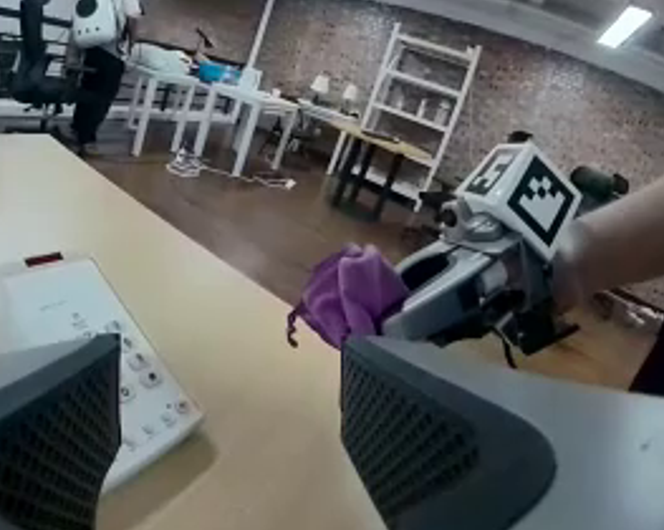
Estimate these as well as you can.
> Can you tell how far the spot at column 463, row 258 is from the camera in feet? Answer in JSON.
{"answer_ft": 1.0}
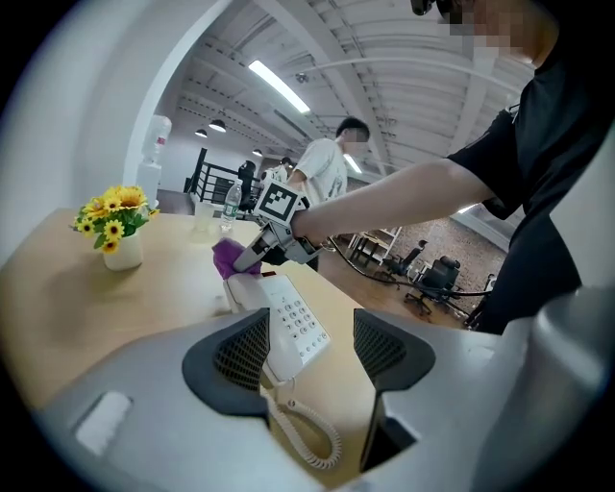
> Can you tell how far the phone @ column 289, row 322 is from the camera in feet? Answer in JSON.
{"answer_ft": 0.9}
